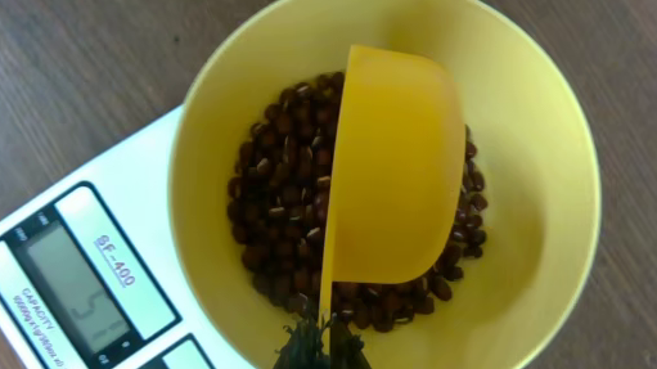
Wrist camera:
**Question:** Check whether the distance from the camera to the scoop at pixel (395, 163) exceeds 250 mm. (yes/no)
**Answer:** no

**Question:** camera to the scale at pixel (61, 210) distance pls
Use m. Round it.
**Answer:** 0.16

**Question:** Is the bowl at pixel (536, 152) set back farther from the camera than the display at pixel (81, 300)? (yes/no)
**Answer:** no

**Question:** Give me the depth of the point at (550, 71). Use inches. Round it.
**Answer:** 5

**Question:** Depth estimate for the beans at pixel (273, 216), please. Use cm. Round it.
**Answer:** 15

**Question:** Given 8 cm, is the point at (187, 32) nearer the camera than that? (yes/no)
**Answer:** no

